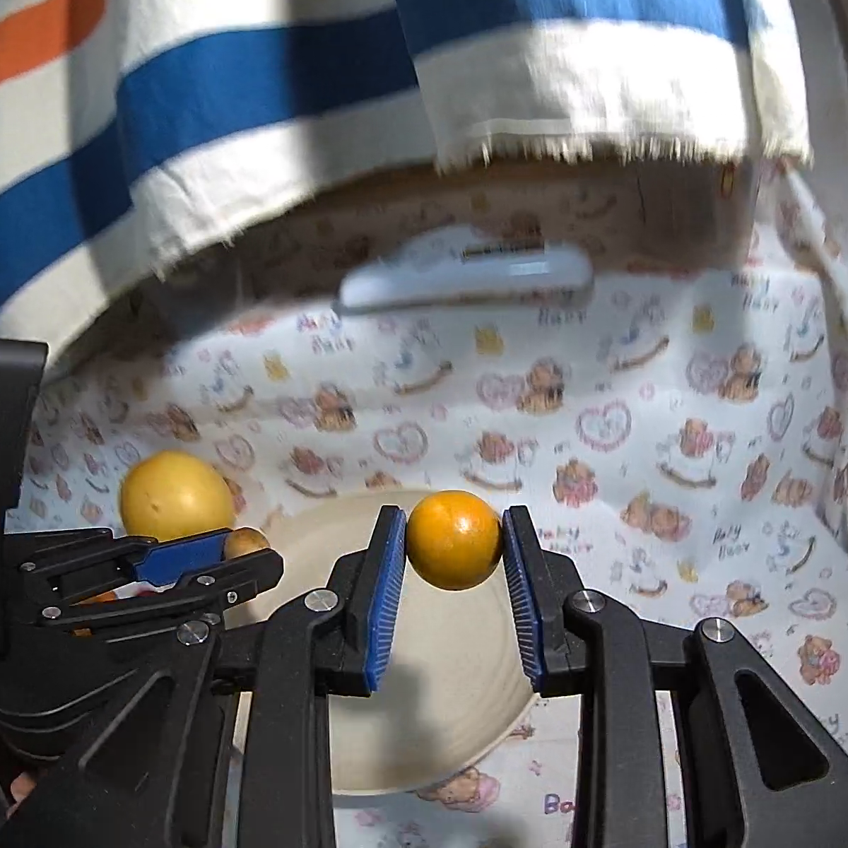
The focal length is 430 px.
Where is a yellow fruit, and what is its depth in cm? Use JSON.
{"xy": [174, 495], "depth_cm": 23.0}
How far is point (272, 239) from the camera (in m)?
0.340
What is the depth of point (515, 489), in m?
0.288
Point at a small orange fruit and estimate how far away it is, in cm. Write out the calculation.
Location: (454, 539)
Edges: (454, 490), (454, 590)
Apparent size = 590 − 490 = 100 px
True size ≈ 2.8 cm
Depth = focal length × true size / apparent size = 430 × 2.8 / 100 = 12.0 cm
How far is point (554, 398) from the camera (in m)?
0.260
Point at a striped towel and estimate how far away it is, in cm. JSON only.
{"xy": [205, 85], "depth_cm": 13.9}
